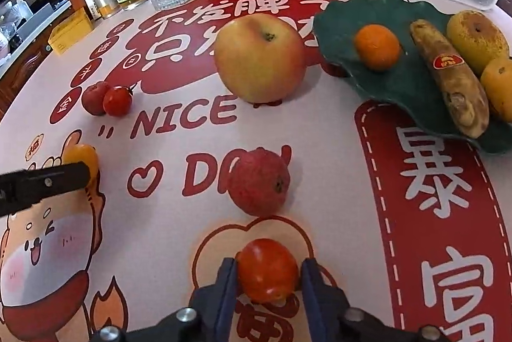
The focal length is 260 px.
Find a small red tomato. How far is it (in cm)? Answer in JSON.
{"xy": [268, 266], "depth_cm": 11.1}
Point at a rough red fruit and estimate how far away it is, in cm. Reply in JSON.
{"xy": [262, 181], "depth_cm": 12.4}
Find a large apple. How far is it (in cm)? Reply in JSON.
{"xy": [260, 58], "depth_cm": 14.2}
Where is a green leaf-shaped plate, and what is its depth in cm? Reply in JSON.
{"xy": [408, 84], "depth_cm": 16.9}
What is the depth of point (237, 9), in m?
0.278
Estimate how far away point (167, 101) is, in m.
0.202
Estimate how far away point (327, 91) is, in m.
0.184
